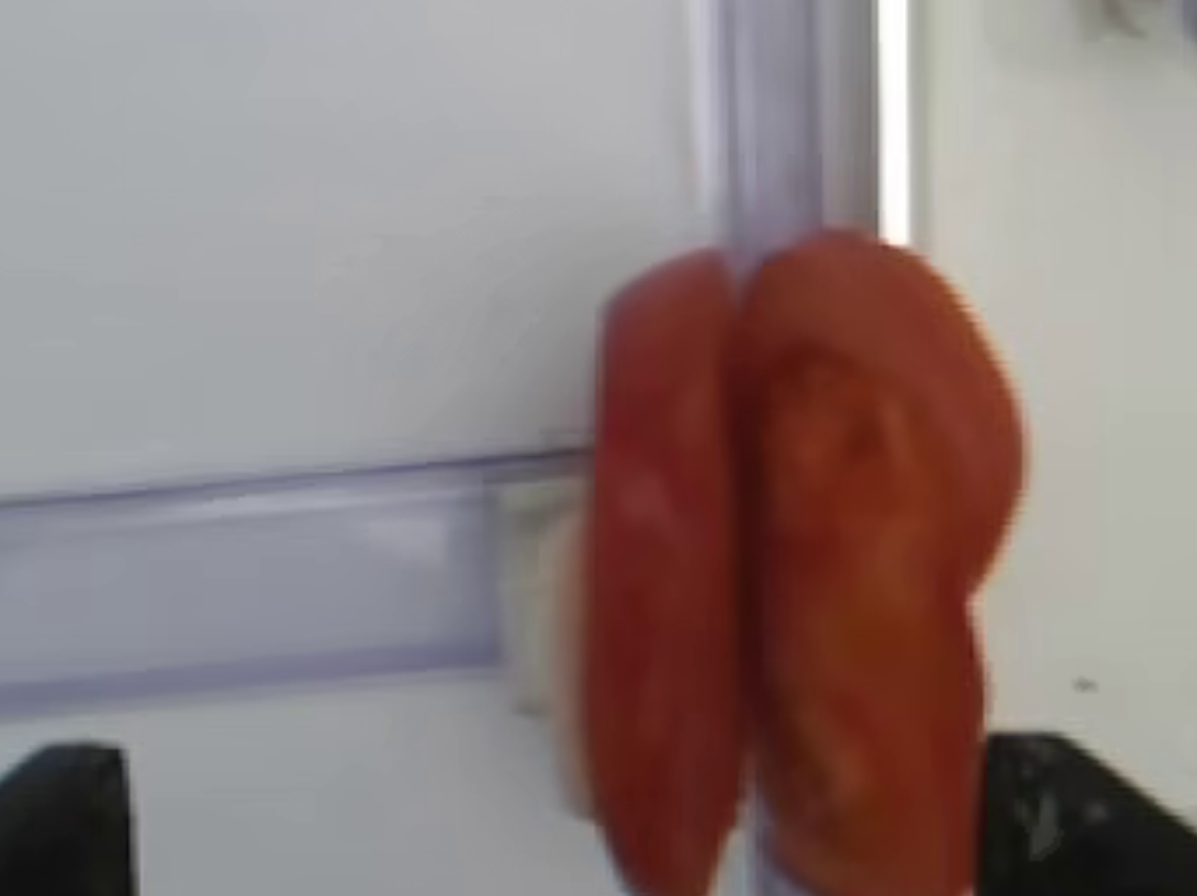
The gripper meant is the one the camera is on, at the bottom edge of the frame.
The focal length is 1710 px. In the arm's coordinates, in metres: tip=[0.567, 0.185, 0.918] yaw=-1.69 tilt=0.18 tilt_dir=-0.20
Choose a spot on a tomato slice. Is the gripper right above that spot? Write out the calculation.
Tomato slice: at (659, 670)
Where the gripper would land: (535, 543)
Gap right in the picture ~ 0.014 m
Gap up in the picture ~ -0.010 m
Picture right, in the arm's axes = (cos(yaw), sin(yaw)) = (cos(-1.69), sin(-1.69)) = (-0.119, -0.993)
Picture up, in the arm's axes = (-sin(yaw), cos(yaw)) = (0.993, -0.119)
Move = gap right * picture right + gap up * picture up = 0.014 * (-0.119, -0.993) + (-0.010) * (0.993, -0.119) = (-0.012, -0.013) m
Goal = tip + move = (0.567, 0.185) + (-0.012, -0.013) = (0.555, 0.172) m
Length of the move = sqrt((-0.012)**2 + (-0.013)**2) = 0.018 m
Lined up (within 0.02 m)? 0.018 < 0.02, so yes
